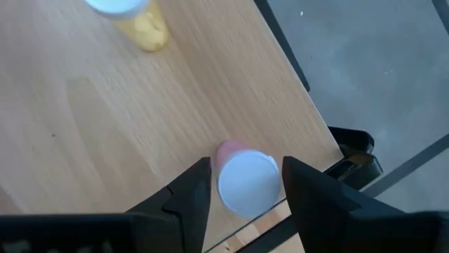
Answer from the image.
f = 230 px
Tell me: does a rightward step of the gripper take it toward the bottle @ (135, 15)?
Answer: Nope.
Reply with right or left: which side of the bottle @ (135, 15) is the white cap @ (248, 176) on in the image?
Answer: Right.
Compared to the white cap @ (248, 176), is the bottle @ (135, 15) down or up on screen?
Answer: Up.
